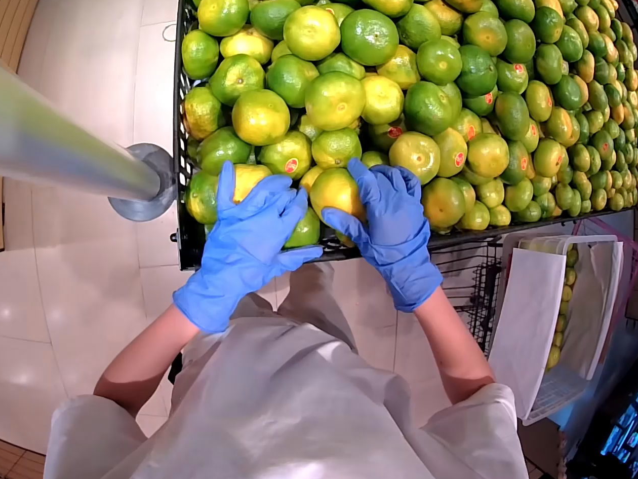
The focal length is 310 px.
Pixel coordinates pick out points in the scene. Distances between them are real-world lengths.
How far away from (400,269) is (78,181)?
0.301 meters

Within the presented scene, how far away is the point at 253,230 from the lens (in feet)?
0.986

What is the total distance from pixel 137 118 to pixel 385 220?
132.1 cm

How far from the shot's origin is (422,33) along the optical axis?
1.003ft

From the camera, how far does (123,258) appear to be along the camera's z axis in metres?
1.180

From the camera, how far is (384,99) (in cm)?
32.5

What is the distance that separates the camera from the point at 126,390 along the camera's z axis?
0.901ft

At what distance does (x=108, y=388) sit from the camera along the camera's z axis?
0.271m

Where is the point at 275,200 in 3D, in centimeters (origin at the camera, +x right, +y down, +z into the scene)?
(-4.3, -3.9, 30.5)

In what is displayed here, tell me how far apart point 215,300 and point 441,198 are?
0.982ft

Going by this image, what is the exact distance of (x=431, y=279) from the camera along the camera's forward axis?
1.024 feet

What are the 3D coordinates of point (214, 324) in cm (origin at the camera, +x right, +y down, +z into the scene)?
(-10.7, 9.0, 30.4)

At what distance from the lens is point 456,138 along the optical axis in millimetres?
366

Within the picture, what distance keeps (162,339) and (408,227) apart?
28.2 cm

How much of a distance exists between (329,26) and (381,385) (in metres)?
0.426

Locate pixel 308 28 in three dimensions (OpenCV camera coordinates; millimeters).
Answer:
(-3, -220, 274)

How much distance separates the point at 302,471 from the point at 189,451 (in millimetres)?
79

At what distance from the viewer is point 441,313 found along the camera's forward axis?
31.7cm
